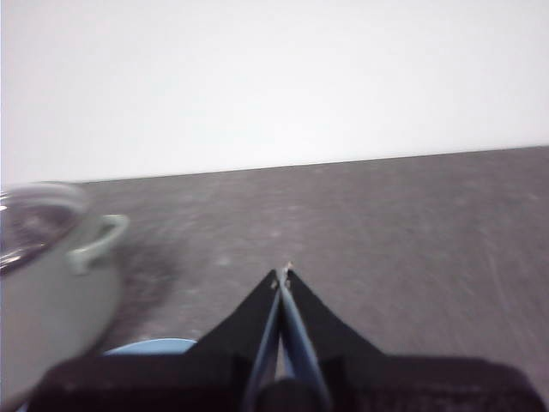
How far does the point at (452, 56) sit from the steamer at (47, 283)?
About 27.4 in.
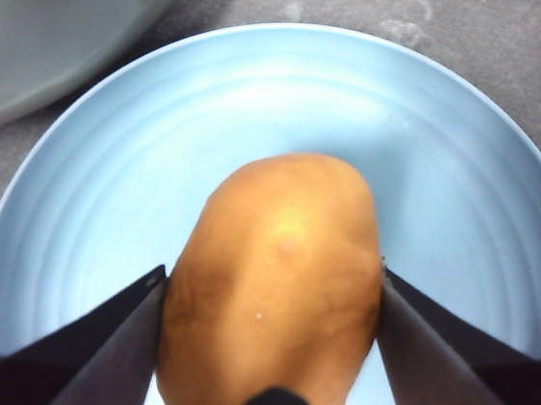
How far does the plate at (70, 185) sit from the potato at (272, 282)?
About 4.1 in.
